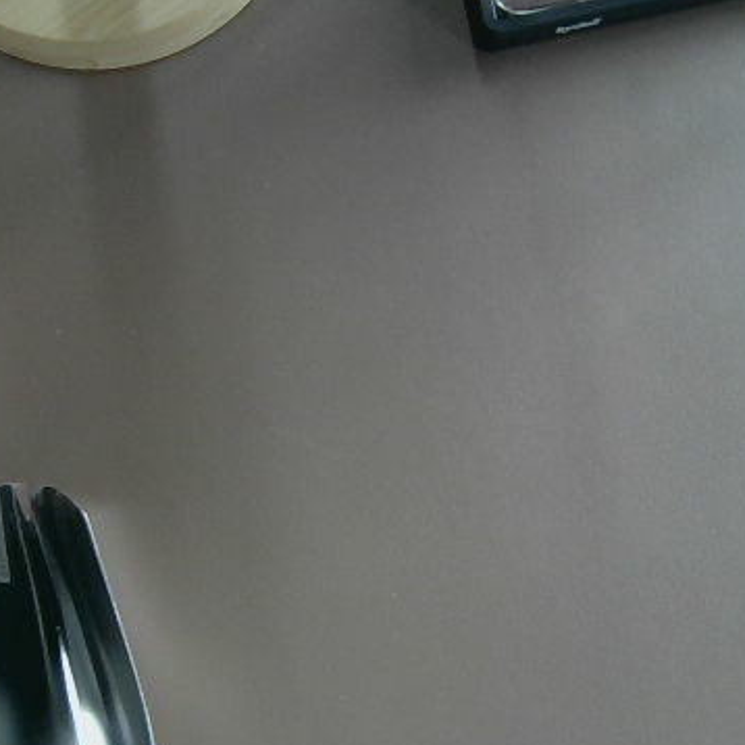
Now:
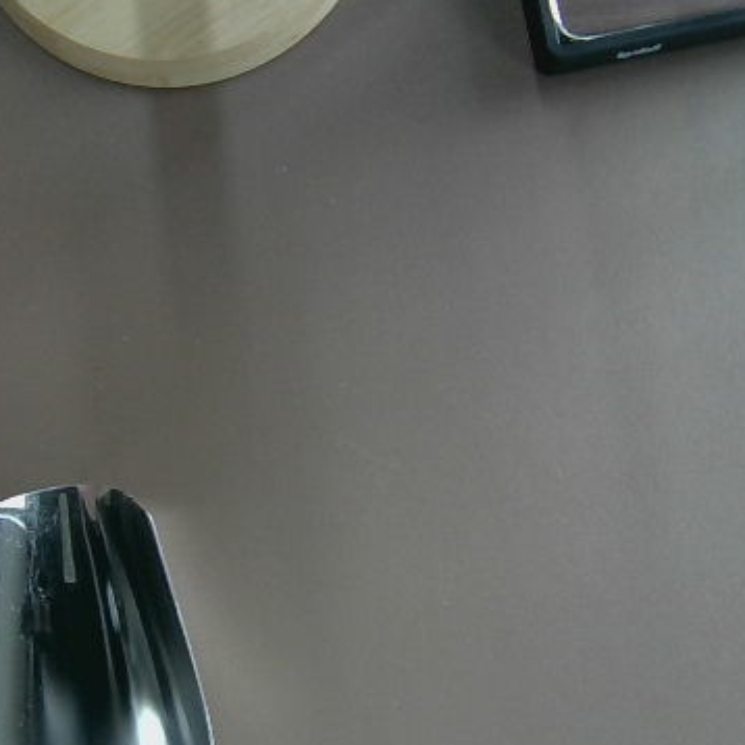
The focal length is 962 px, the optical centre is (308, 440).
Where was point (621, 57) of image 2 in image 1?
[560, 32]
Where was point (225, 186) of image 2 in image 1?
[158, 171]
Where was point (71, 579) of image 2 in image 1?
[6, 580]
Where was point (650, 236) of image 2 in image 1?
[593, 215]
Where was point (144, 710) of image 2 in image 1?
[83, 713]
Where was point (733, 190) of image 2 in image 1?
[677, 167]
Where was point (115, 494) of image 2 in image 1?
[49, 492]
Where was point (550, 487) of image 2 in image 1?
[497, 474]
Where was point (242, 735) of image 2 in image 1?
[188, 735]
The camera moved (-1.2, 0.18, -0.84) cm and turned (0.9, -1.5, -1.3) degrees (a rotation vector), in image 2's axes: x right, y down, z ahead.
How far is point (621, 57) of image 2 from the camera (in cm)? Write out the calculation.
In image 1: (560, 32)
Lens distortion: small
With the camera's turn undone = (560, 32) rotated by (-0.9, 1.5, 1.3) degrees = (594, 53)
Shift in x = 594 - 621 = -27 px
Pixels from centre = 594 - 308 = 286 px
Depth = (focal length · move right - pixels from centre · move ahead) / shift = (962 · (-1.2) - 286 · (-0.84)) / (-27) = (-1154.4 - (-240.24)) / (-27) = -914.16 / (-27) = 33.9 cm
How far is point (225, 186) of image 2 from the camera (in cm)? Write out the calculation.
In image 1: (158, 171)
Lens distortion: small
With the camera's turn undone = (158, 171) rotated by (-0.9, 1.5, 1.3) degrees = (190, 185)
Shift in x = 190 - 225 = -35 px
Pixels from centre = 190 - 308 = -118 px
Depth = (focal length · move right - pixels from centre · move ahead) / shift = (962 · (-1.2) - (-118) · (-0.84)) / (-35) = (-1154.4 - 99.12) / (-35) = -1253.52 / (-35) = 35.8 cm
